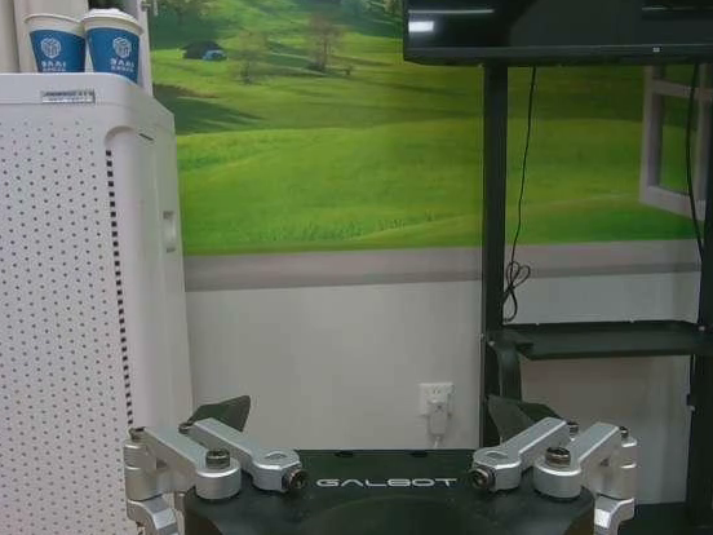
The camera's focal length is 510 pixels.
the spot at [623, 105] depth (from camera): 125.5 centimetres.
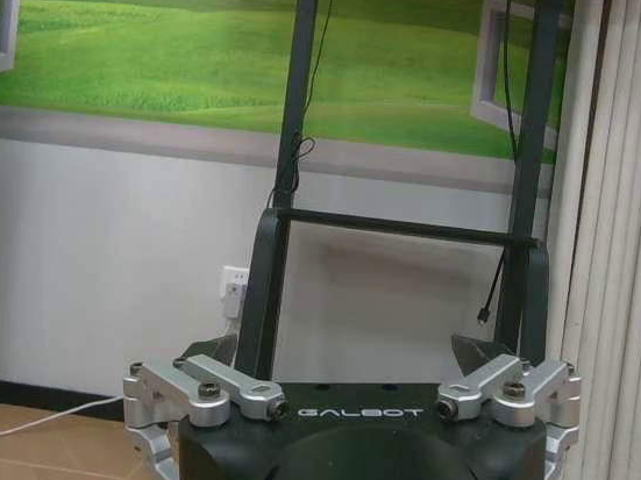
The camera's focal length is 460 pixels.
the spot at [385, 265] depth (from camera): 112.1 centimetres.
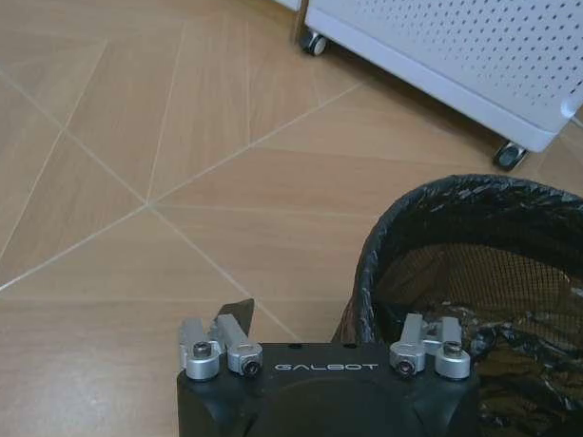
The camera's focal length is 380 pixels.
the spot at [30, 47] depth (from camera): 70.9 centimetres.
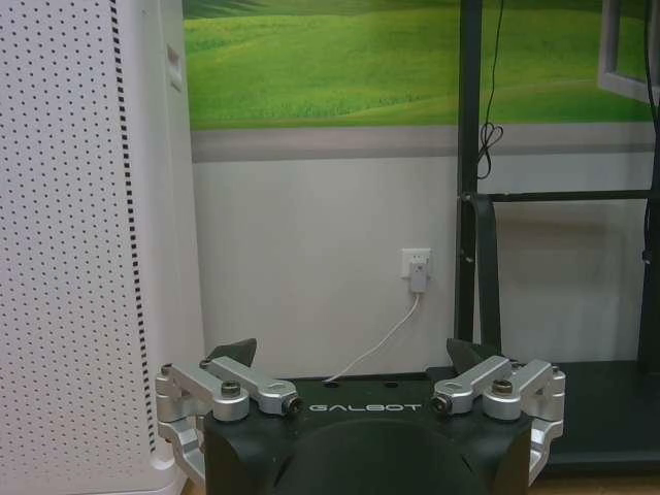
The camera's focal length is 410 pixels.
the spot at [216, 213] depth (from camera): 112.2 centimetres.
